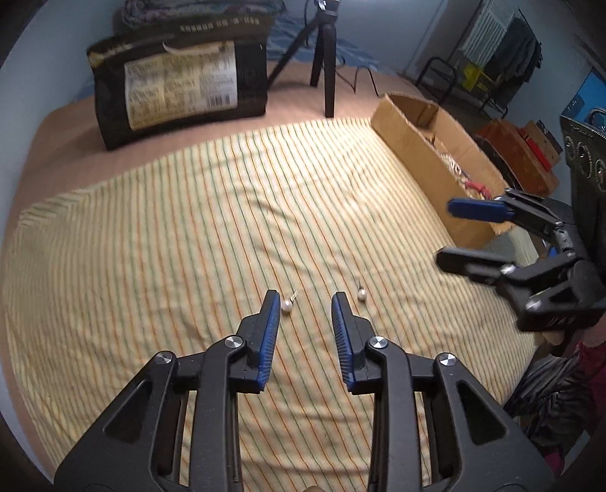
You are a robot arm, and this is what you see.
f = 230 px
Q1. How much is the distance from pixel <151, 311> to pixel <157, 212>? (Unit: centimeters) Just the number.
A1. 9.3

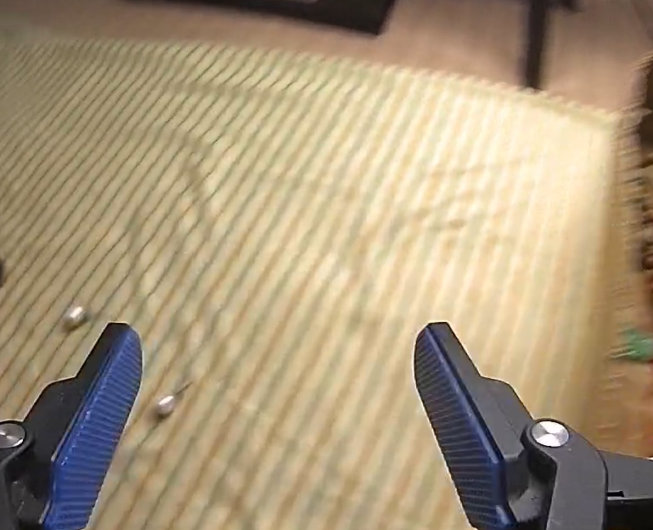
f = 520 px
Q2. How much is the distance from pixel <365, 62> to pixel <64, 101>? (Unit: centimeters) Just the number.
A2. 20.5

